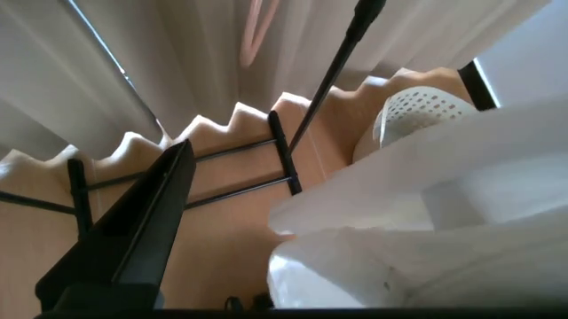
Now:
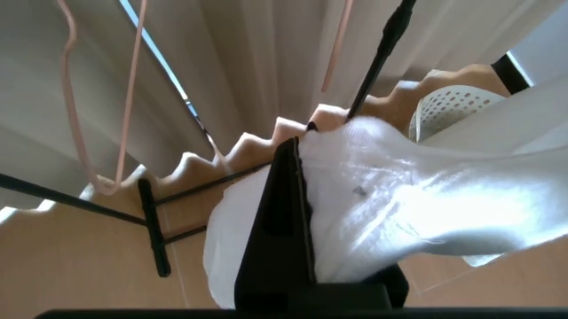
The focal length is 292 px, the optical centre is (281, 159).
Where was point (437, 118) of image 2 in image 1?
[402, 119]
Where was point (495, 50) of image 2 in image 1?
[465, 54]
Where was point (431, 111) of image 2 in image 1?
[397, 111]
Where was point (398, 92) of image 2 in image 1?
[366, 88]
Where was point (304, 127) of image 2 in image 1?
[265, 115]
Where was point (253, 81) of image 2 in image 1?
[205, 58]
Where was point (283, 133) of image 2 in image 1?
[241, 120]
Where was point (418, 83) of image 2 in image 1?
[387, 81]
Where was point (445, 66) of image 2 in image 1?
[414, 65]
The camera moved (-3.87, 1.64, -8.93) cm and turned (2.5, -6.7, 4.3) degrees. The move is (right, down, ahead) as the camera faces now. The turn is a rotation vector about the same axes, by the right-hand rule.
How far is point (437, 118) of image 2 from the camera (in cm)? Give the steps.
In image 1: (402, 119)
Lens distortion: small
With the camera's turn undone = (402, 119) rotated by (-2.5, 6.7, -4.3) degrees = (440, 119)
Disparity in x = 440 - 437 = 3 px, too small to triangulate
Depth: about 119.3 cm
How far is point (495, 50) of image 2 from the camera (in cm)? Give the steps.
In image 1: (465, 54)
Lens distortion: small
With the camera's turn undone = (465, 54) rotated by (-2.5, 6.7, -4.3) degrees = (504, 44)
Disparity in x = 504 - 495 = 9 px, too small to triangulate
Depth: about 127.4 cm
